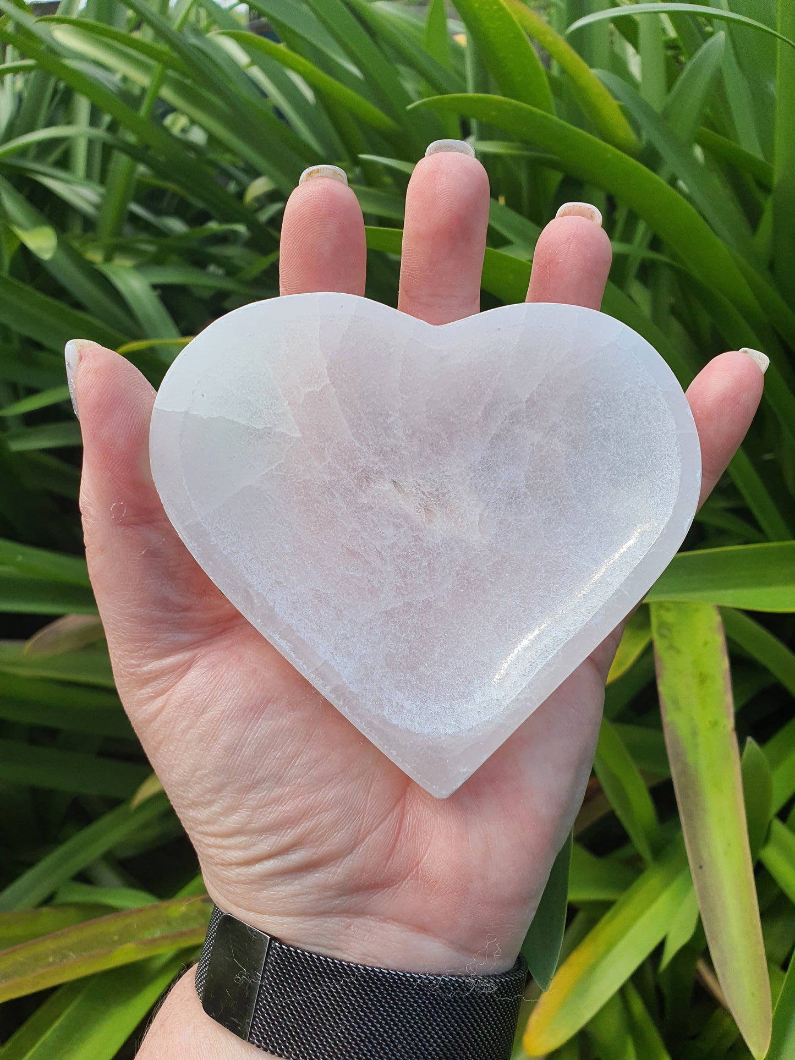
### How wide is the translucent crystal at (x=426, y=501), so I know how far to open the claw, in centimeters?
11.7 centimeters

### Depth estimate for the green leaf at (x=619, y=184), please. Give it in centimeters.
28.4 centimeters

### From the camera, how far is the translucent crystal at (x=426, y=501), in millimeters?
240 millimeters

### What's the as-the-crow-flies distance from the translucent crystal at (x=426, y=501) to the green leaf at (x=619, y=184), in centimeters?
10.8 centimeters

